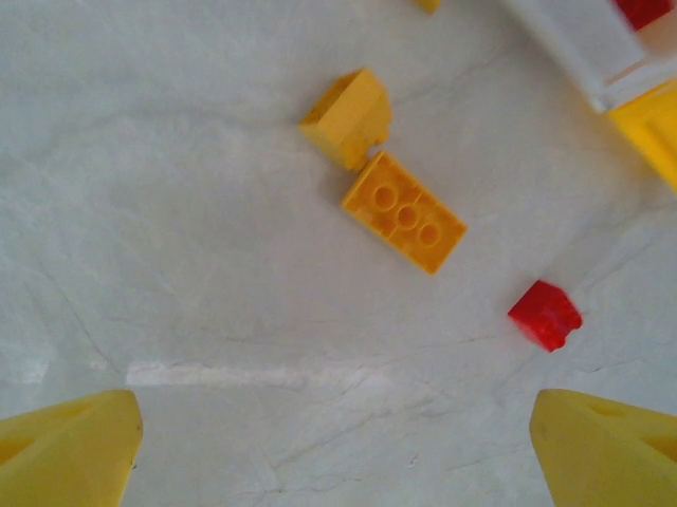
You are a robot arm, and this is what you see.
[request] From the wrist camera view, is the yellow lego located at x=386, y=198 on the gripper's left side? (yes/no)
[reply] No.
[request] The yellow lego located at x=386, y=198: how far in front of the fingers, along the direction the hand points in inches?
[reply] 4.8
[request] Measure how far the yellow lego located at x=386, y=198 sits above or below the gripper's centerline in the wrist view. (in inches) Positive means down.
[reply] -0.4
